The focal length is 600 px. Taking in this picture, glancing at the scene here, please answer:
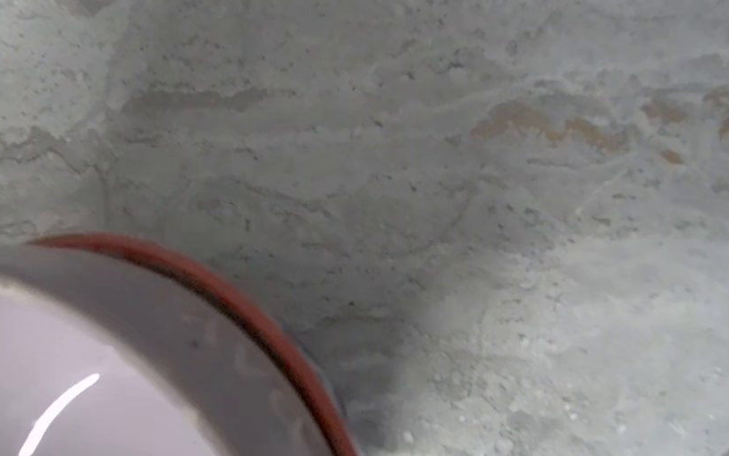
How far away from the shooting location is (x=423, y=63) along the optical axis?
0.155 meters

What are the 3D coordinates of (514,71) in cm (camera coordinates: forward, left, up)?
(14.9, -3.6, 3.6)

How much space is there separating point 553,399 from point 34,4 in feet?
0.607

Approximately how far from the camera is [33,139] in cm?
18.6

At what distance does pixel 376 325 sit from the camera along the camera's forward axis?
6.15 inches

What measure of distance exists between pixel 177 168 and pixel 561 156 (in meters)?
0.104

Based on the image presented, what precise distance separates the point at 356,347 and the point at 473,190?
49mm

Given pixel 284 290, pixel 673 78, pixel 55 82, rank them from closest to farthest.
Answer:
pixel 673 78 → pixel 284 290 → pixel 55 82

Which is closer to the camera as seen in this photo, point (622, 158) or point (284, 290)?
point (622, 158)

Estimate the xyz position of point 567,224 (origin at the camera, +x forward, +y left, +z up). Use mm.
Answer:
(144, -48, 1)

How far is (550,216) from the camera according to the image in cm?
14.6

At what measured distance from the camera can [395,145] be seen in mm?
156

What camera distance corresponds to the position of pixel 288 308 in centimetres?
16.3

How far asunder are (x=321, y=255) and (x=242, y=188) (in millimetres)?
29

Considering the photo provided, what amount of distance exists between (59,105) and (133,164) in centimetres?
3.2

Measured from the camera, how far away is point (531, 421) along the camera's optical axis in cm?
14.6

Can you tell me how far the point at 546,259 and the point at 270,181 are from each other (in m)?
0.075

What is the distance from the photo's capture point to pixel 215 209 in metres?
0.169

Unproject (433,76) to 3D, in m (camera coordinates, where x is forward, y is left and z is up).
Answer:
(0.154, -0.017, 0.036)

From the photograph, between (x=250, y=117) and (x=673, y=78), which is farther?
(x=250, y=117)

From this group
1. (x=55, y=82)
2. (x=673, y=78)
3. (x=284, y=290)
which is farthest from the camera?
(x=55, y=82)

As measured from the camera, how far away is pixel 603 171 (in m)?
0.143
